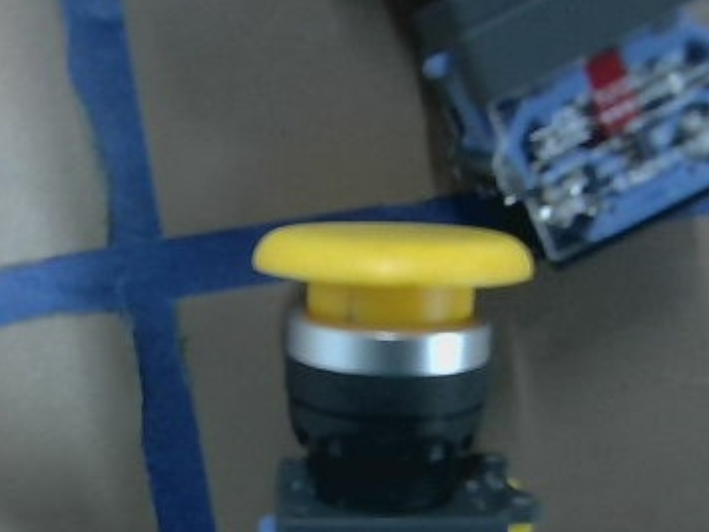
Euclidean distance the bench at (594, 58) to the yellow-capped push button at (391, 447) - 5.7 cm
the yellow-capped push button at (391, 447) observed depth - 12.2 cm
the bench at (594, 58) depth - 12.6 cm
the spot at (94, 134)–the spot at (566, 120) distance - 7.4 cm
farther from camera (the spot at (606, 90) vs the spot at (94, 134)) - The spot at (94, 134)
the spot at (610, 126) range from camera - 12.7 cm
